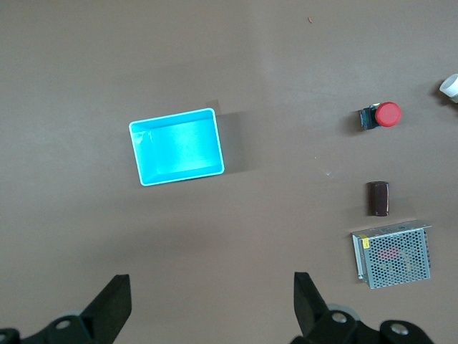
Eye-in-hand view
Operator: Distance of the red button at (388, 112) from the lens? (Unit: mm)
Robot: 432 millimeters.
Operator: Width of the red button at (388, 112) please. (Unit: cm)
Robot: It's about 4.0 centimeters across.
